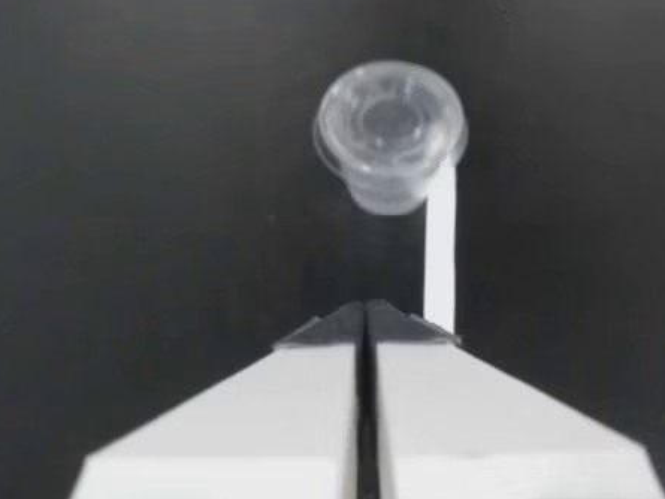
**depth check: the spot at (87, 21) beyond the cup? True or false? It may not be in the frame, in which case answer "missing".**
true

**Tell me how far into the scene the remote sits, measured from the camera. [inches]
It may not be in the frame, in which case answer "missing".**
missing

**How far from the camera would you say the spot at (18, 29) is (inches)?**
14.0

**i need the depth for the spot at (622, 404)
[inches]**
10.5

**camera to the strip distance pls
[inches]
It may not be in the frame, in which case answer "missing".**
11.7

